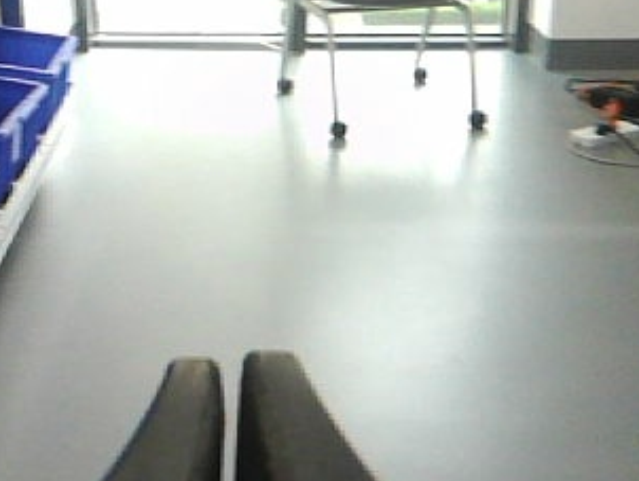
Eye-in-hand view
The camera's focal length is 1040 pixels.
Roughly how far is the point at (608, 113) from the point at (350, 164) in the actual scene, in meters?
Straight line: 0.835 meters.

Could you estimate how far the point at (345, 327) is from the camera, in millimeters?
About 2065 millimeters.

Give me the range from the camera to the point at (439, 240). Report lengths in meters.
2.414 meters from the camera.

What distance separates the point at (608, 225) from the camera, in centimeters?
About 248.1 centimeters.

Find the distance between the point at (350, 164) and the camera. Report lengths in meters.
It's roughly 2.829 meters from the lens.

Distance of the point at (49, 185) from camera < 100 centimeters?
Nope.

